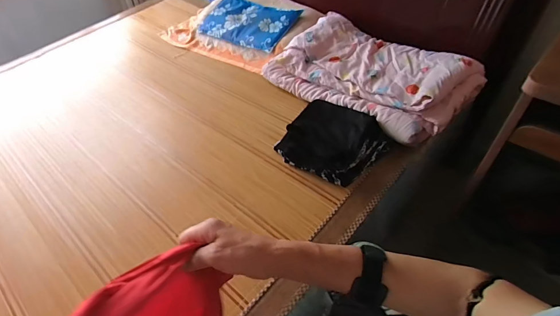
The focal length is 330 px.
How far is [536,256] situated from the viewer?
3.847 feet

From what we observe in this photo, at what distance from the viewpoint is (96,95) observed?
3.822 ft

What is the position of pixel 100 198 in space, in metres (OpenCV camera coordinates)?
(-0.455, 0.103, 0.809)

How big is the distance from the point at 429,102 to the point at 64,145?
1007mm

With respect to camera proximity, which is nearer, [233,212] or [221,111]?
[233,212]

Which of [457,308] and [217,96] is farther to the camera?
[217,96]

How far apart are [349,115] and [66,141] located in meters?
0.84

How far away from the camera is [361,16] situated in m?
1.72

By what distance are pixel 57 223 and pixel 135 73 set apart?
2.307 ft

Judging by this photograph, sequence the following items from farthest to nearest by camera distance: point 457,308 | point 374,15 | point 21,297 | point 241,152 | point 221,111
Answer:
point 374,15
point 221,111
point 241,152
point 21,297
point 457,308

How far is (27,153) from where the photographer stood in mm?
935

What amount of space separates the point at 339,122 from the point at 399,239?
0.62 m

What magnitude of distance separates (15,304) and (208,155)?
0.53m

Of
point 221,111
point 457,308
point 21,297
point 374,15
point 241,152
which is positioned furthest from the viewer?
point 374,15

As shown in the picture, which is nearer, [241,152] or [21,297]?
[21,297]

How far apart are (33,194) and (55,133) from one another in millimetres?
246

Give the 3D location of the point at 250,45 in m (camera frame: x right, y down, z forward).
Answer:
(-0.108, -0.410, 1.204)

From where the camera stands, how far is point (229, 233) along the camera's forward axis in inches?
14.69

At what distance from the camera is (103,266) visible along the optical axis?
26.86 inches

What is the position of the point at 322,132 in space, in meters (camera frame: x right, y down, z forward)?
(0.109, -0.067, 0.872)

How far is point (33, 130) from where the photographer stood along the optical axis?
101.3 cm

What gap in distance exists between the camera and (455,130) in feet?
3.61

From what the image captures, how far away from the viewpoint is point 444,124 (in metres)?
0.79
